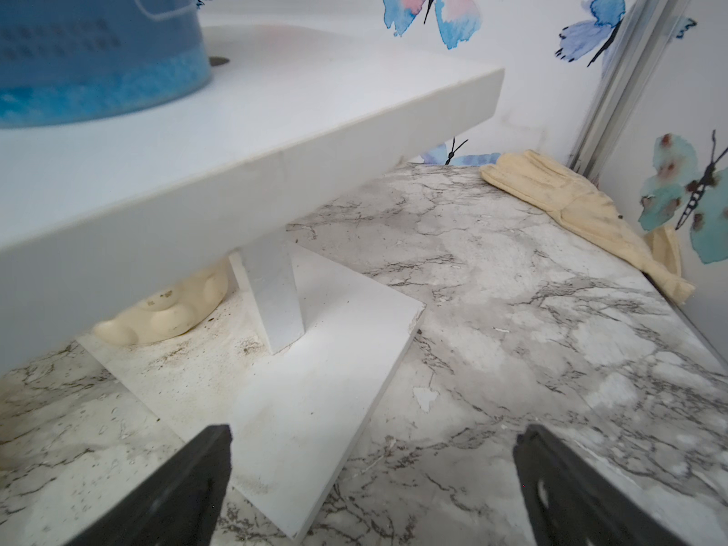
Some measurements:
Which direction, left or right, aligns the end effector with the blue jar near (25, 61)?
Left
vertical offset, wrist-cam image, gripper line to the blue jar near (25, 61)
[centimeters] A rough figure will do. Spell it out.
Nine centimetres up
